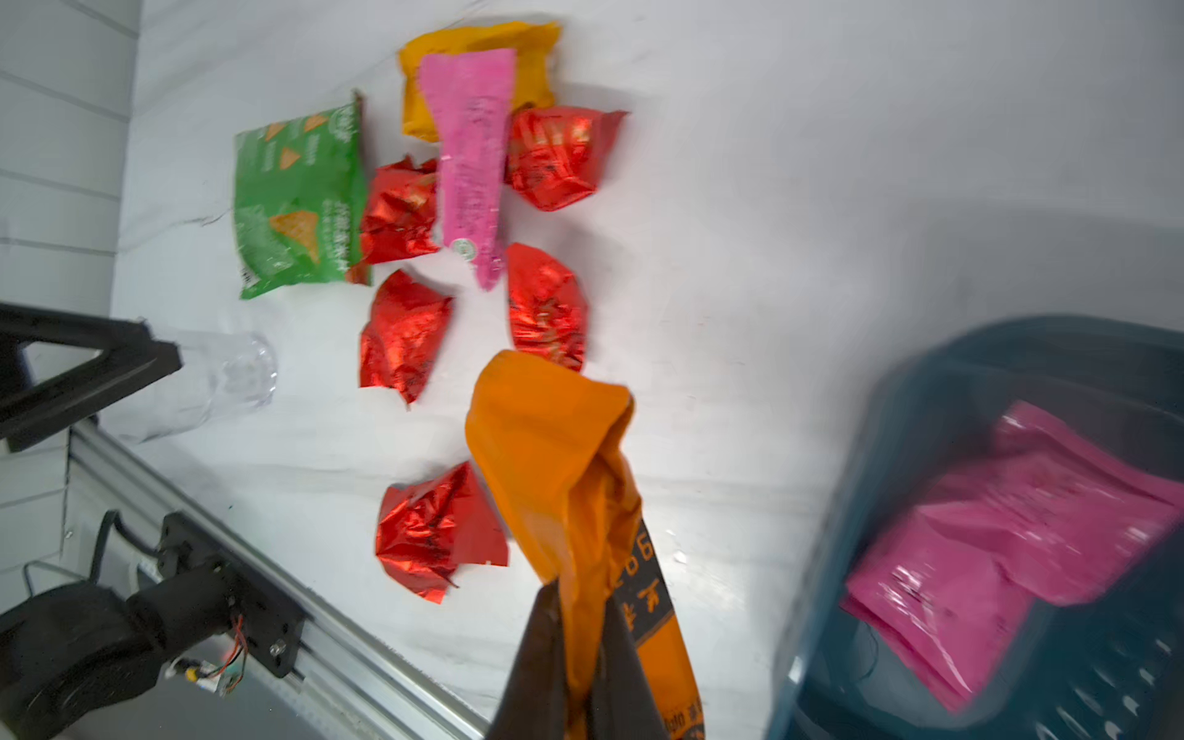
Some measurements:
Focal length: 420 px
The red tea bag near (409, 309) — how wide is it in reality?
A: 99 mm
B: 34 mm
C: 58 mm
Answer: C: 58 mm
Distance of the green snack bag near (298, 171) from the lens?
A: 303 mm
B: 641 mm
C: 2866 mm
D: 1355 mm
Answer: A: 303 mm
